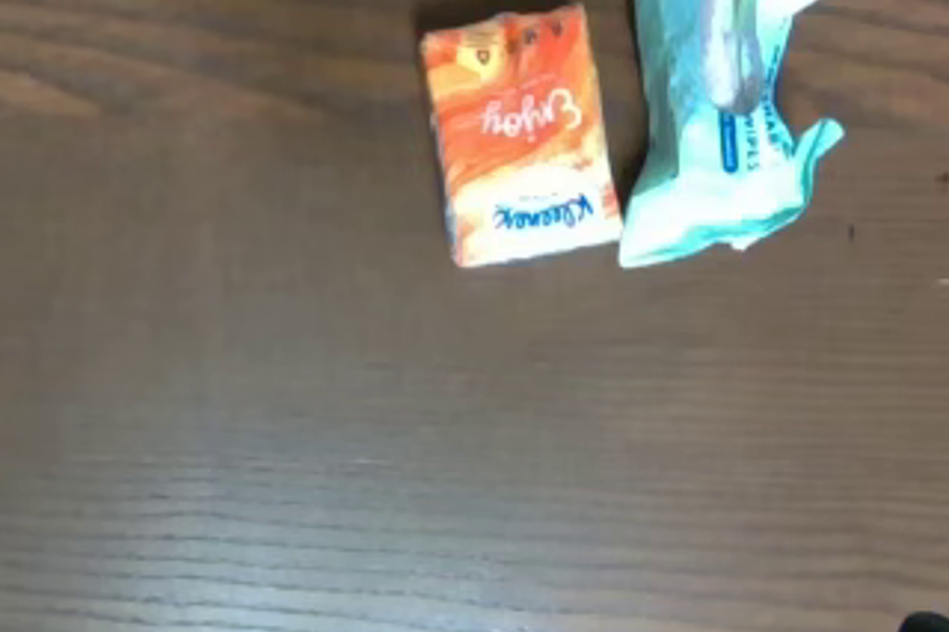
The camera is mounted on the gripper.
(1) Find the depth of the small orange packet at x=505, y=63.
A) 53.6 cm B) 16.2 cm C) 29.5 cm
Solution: C)
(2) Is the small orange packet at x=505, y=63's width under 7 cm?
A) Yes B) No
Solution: A)
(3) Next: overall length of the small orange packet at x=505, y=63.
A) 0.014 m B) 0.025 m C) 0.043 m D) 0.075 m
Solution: D)
